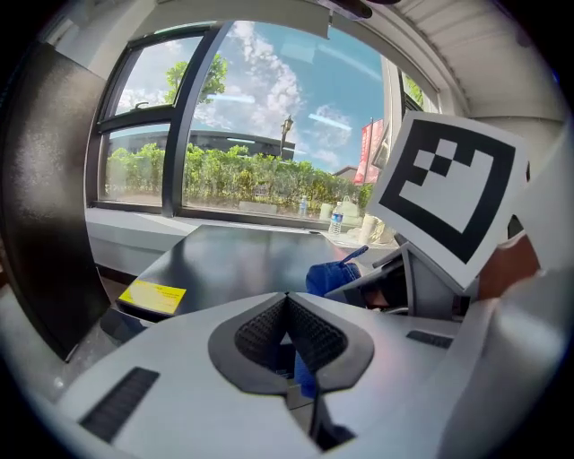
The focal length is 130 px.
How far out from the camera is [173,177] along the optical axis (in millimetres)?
632

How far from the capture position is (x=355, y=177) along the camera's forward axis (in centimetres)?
103.8

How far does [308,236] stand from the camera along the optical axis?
1.530ft

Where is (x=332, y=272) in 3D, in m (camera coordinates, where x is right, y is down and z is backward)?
(0.053, 0.053, -0.147)

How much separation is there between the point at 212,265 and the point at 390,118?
1762mm

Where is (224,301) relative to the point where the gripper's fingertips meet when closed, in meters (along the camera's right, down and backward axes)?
(-0.083, 0.038, -0.035)

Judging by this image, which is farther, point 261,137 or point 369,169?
point 369,169

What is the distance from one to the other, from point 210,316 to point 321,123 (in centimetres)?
117.3

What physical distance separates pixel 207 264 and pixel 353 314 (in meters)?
0.23

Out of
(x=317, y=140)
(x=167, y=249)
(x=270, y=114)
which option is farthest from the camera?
(x=317, y=140)

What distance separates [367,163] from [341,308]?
131.4cm

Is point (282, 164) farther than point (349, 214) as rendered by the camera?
No

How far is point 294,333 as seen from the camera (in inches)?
3.64

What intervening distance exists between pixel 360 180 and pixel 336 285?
1.18m

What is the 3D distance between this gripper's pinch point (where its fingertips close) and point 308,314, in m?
0.03

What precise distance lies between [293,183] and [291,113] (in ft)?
1.65

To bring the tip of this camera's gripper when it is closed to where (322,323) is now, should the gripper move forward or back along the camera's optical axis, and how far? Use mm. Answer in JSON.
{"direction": "back", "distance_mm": 43}

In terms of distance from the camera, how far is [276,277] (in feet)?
0.71

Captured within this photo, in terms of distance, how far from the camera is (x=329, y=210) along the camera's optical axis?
1.07 metres

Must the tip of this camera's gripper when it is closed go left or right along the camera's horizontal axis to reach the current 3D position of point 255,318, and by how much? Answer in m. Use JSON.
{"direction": "left", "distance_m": 0.026}

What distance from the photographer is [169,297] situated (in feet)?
0.41

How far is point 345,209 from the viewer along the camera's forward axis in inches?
43.47

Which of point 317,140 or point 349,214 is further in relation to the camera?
point 349,214

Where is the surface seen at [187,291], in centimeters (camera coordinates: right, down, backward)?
(-12.6, 8.3, -14.3)

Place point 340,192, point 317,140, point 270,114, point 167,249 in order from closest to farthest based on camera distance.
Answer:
point 167,249, point 270,114, point 317,140, point 340,192

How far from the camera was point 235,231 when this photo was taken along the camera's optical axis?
389 mm

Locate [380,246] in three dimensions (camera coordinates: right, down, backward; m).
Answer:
(0.649, 0.130, -0.816)
